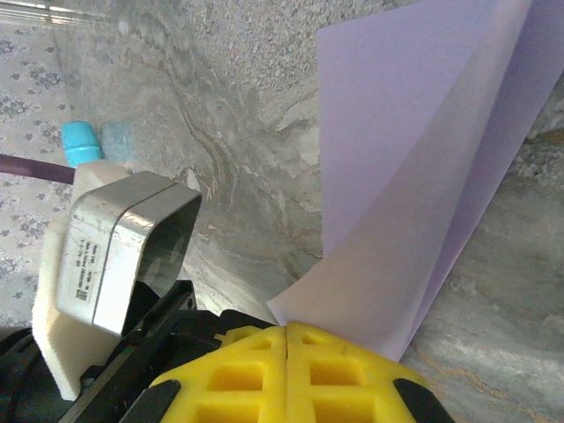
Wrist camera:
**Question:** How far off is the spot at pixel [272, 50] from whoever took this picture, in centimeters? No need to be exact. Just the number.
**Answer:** 15

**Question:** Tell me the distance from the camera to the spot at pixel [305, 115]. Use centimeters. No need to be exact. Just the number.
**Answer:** 14

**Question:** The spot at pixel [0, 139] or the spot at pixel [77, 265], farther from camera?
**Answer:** spot at pixel [0, 139]

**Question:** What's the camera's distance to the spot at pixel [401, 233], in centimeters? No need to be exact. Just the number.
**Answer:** 11

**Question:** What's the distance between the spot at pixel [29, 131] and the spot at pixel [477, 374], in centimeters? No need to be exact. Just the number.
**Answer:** 80

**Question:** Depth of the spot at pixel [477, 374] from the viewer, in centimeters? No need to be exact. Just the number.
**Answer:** 10

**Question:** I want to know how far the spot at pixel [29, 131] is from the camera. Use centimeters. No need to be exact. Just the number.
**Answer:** 65

